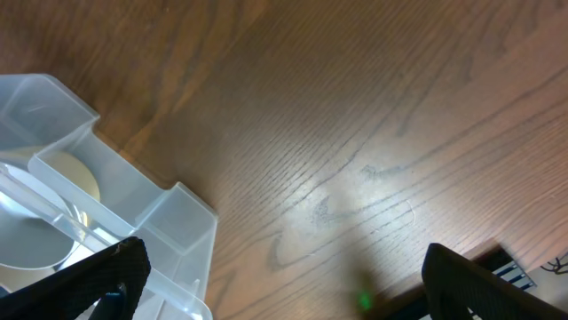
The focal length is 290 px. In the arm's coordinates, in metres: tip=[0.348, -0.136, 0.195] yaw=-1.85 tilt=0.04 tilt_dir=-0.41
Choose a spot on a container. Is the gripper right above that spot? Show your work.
Container: pixel (48, 120)
Going straight down, the gripper lands at: (281, 115)
Gap right in the picture ≈ -0.236 m
Gap up in the picture ≈ -0.004 m
Picture right, in the arm's axes = (cos(yaw), sin(yaw)) = (cos(-1.85), sin(-1.85)) = (-0.276, -0.961)
Picture up, in the arm's axes = (-sin(yaw), cos(yaw)) = (0.961, -0.276)
Move = gap right × picture right + gap up × picture up = -0.236 × (-0.276, -0.961) + (-0.004) × (0.961, -0.276) = (0.061, 0.228) m
Goal = tip + move = (0.348, -0.136) + (0.061, 0.228) = (0.409, 0.092) m
Length of the move = √(0.061² + 0.228²) = 0.236 m
Lined up (within 0.02 m)? 0.236 ≥ 0.02, so no
